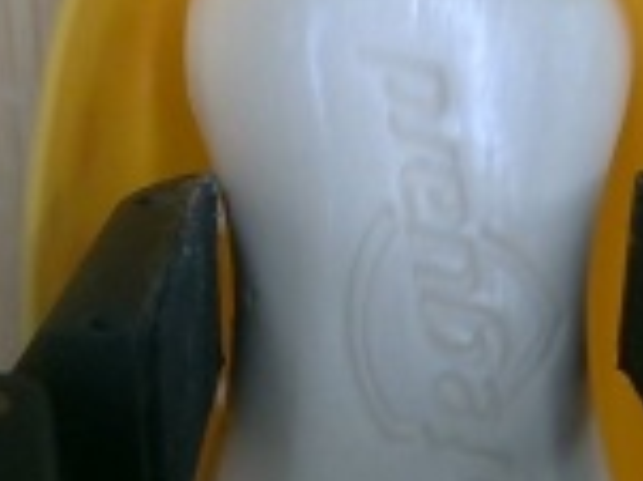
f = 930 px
The depth of the surface at x=351, y=423 is 3.4 inches.
The camera is separated from the surface at x=257, y=308 by 3.6 inches.
The distance from the camera to the surface at x=415, y=274 is 3.4 inches.
Relative to the camera, the surface at x=159, y=363 sits at a depth of 2.9 inches.
Looking through the camera, the surface at x=159, y=389 is about 2.9 inches away.
The range from the camera to the surface at x=389, y=176 is 3.4 inches.
